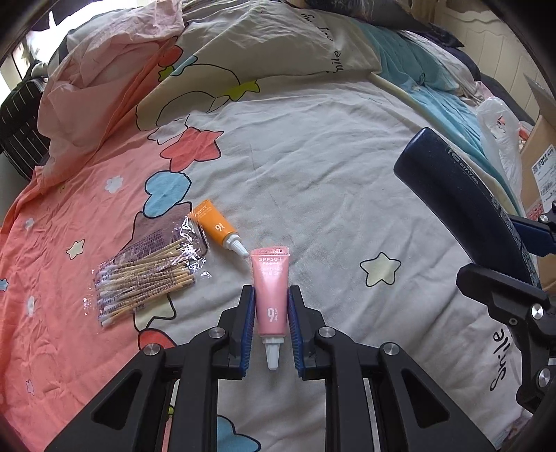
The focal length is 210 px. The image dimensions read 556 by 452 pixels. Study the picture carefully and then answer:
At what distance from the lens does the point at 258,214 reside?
0.175 m

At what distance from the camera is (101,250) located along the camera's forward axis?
0.569 feet

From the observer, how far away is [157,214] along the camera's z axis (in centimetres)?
18.4

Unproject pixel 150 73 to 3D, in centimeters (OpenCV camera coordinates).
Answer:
(-19.9, -27.5, 23.6)

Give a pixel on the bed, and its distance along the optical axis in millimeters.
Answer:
(347, 174), 186 millimeters

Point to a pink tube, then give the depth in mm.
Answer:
(270, 296), 116 mm

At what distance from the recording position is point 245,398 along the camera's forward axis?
11.2 cm

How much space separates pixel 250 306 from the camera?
0.100 meters

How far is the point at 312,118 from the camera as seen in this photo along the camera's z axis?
231 mm

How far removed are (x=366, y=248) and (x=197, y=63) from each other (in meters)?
0.333

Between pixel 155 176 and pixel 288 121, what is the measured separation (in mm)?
168

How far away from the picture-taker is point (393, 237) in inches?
6.03

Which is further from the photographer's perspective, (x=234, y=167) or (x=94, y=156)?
(x=94, y=156)

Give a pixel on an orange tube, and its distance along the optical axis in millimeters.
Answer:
(216, 228), 160 millimeters

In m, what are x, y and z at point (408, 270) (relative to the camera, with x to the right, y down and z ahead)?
(0.107, 0.025, 0.138)

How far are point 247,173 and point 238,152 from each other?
34 mm

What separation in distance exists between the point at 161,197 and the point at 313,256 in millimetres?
156

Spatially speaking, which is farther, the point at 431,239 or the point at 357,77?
the point at 357,77

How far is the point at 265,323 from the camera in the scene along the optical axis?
0.360ft

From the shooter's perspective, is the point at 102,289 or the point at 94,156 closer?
the point at 102,289
